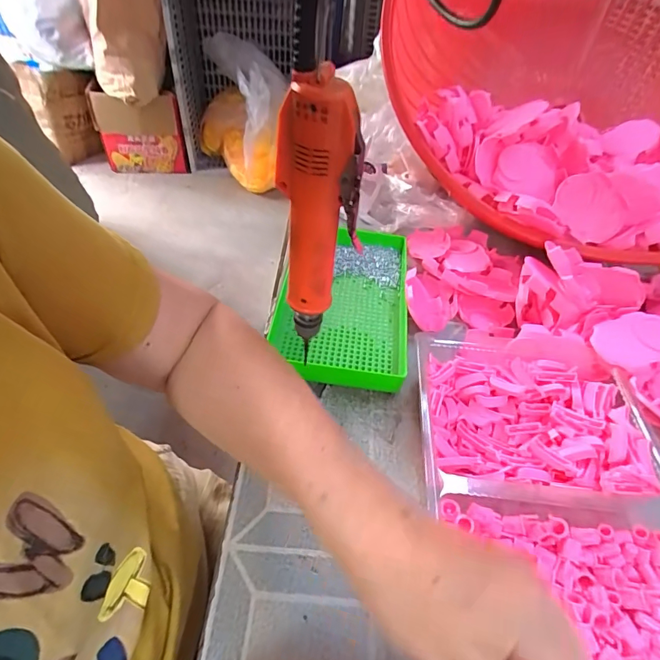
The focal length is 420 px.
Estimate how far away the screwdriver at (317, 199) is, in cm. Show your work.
Opposite edges: (317, 66), (306, 360)
Real size across the view ≈ 19.6 cm
Size in the image = sqrt((317 - 306)^2 + (360 - 66)^2) = 294 px
Distance = focal length * real size / size in the image = 420 * 19.6 / 294 = 28.0 cm
